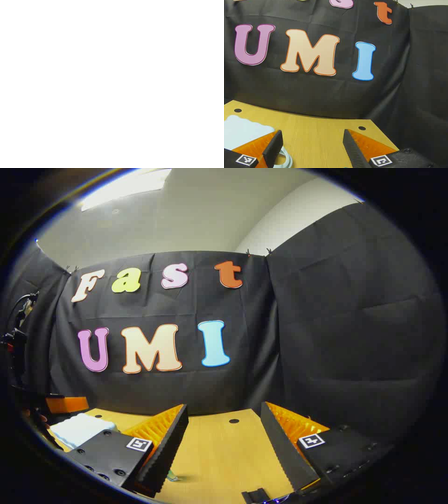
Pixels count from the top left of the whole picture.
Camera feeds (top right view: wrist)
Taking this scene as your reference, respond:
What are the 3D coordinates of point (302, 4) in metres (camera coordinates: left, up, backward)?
(0.191, 0.599, -0.599)

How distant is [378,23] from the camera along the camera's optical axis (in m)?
0.780

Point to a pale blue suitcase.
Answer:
[233,134]

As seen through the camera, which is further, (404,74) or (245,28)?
(404,74)

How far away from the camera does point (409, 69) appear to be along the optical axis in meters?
0.855

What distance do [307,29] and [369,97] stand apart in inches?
27.22

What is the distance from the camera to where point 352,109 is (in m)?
0.865

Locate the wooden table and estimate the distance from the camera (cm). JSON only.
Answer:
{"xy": [314, 138], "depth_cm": 58.9}

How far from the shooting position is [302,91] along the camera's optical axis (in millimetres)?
761

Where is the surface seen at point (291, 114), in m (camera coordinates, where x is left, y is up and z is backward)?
(0.306, -0.246, -0.775)

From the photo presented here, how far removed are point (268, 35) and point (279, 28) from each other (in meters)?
0.093

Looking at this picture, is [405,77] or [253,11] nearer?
[253,11]

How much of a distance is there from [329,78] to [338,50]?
0.215 metres

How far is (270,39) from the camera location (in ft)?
2.014

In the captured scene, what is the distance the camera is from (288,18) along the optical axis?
1.965 feet

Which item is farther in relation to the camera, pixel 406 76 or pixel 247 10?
pixel 406 76

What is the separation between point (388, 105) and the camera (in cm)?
92.3

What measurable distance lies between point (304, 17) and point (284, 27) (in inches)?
5.75

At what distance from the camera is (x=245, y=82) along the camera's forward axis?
0.650 meters
